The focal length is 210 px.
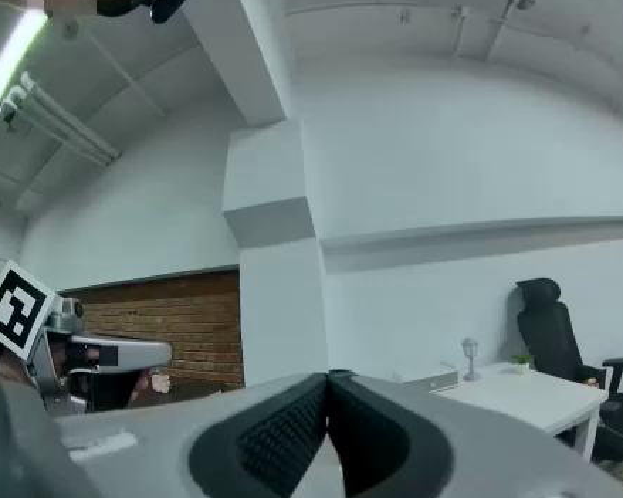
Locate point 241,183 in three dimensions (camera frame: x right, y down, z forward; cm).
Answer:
(-35.0, -32.9, 104.0)

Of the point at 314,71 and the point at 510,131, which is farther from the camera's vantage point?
the point at 314,71

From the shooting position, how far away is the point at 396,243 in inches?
44.65

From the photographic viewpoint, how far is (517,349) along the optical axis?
805mm

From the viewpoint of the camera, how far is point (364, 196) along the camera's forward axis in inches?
42.27

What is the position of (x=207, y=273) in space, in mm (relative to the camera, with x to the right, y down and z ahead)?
(-688, 153, 1347)

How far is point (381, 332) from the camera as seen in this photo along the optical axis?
1.016 m

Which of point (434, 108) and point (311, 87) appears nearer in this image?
point (434, 108)

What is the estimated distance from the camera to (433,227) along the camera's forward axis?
0.973m

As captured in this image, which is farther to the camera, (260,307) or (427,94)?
(427,94)

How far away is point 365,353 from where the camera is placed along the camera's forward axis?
1.001 meters

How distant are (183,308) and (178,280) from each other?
0.210 m

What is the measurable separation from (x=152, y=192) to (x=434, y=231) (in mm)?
2060

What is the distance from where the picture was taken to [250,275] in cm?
105.7

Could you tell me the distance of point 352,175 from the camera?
112.4 cm

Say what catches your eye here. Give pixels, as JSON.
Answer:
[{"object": "white table", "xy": [518, 396]}]

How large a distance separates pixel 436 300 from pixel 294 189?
2.996ft

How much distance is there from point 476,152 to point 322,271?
1.152m
